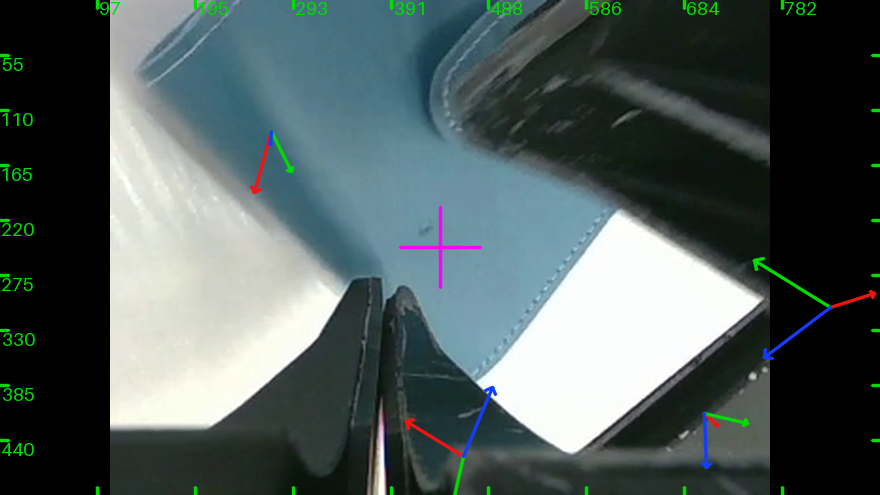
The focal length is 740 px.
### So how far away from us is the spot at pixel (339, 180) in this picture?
15.2 cm

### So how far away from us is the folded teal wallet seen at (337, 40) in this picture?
14.5 cm

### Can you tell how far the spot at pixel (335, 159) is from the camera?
15.1 cm

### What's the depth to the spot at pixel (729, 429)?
25.6 cm

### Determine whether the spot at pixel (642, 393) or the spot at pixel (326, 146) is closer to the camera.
The spot at pixel (326, 146)

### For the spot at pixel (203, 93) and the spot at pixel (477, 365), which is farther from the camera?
The spot at pixel (477, 365)

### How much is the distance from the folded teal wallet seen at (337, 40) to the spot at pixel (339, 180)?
2.8 cm

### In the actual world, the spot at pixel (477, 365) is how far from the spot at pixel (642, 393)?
7.6 cm

